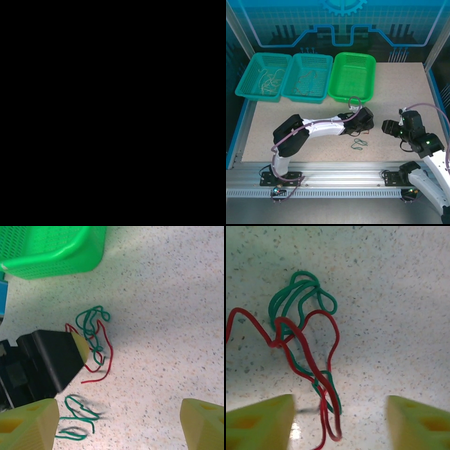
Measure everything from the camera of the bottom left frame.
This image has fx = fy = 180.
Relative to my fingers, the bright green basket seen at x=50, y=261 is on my left.
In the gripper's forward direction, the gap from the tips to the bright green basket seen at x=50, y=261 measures 20.8 centimeters.
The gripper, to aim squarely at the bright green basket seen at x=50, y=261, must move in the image up.
